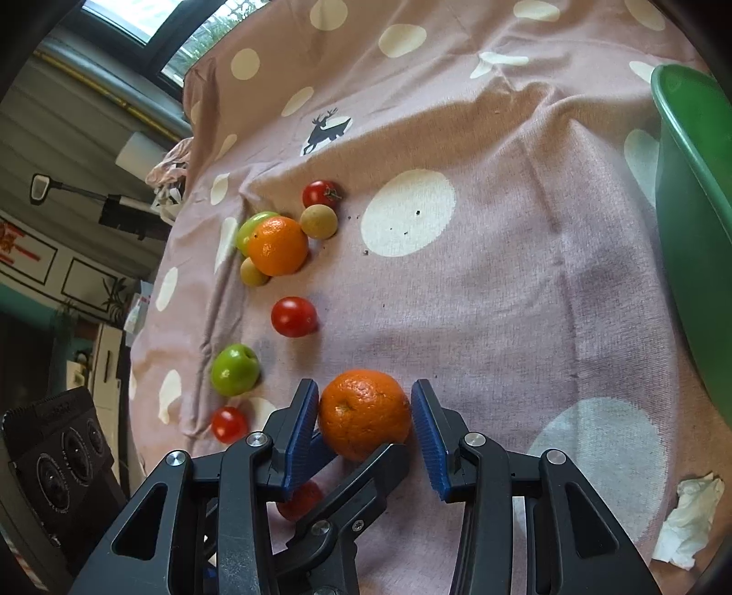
**Question:** Quick one: depth of the surface at (329, 155)? Tell me briefly.
**Answer:** The range from the camera to the surface at (329, 155) is 19.6 centimetres.

**Question:** The surface at (369, 494) closer than the surface at (266, 146)? Return a boolean.
**Answer:** True

**Question:** Not the pixel distance, the real one: how far is the surface at (371, 545) from the surface at (248, 276)? Tell me briefly.
**Answer:** From the surface at (371, 545) to the surface at (248, 276) it is 20.9 centimetres.

